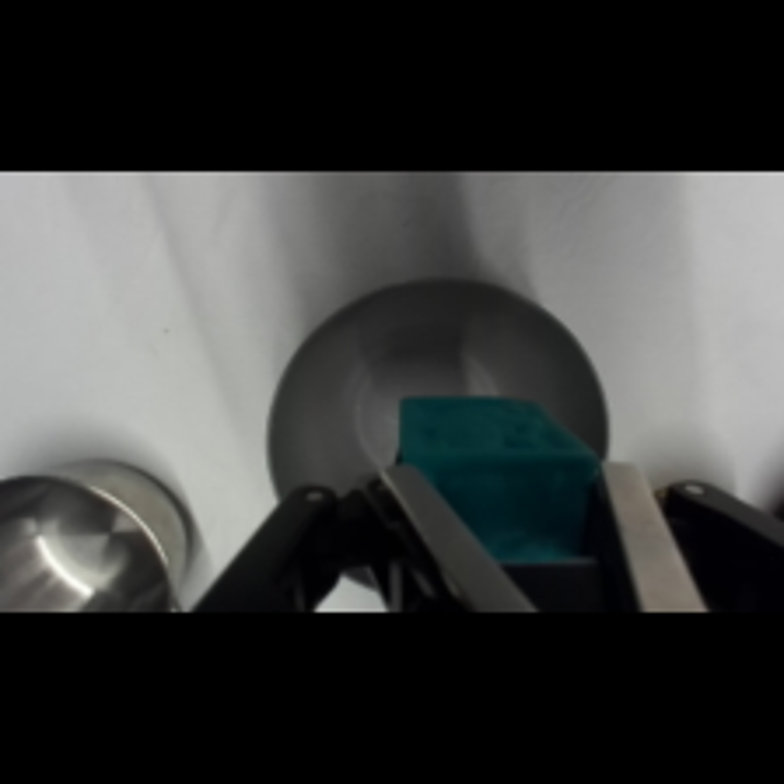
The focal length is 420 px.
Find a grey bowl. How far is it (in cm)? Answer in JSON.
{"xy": [323, 393], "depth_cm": 24.9}
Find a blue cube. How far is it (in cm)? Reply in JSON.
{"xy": [495, 477], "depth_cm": 11.5}
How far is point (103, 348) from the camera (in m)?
0.263
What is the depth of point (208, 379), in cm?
26.8
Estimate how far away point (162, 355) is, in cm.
26.4
